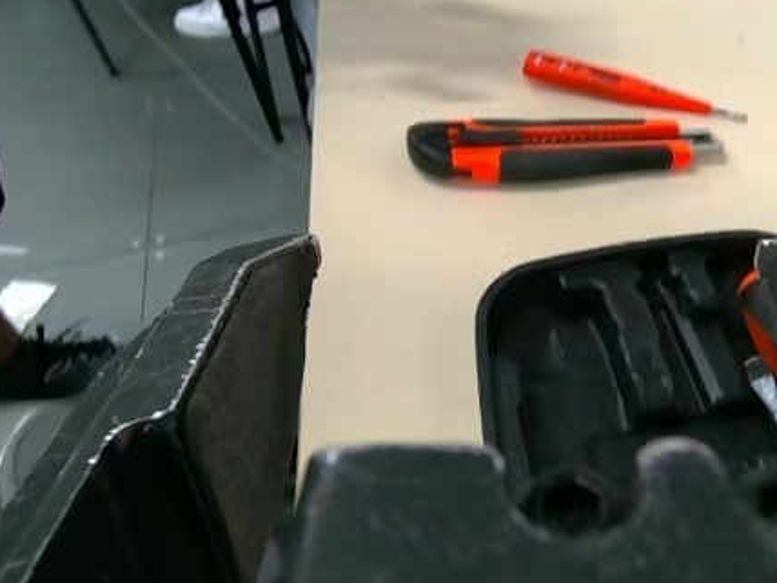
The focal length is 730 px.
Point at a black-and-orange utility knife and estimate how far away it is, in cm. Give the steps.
Position in the image: (483, 151)
Endpoints: (409, 153), (723, 149)
Span in the image = √((723 − 409)² + (153 − 149)²) = 314 px
True span ≈ 15.3 cm
Distance from the camera = focal length × true span / span in the image = 730 × 15.3 / 314 = 35.6 cm
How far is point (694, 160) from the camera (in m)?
0.35
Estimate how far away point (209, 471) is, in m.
0.06
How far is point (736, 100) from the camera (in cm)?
38.7
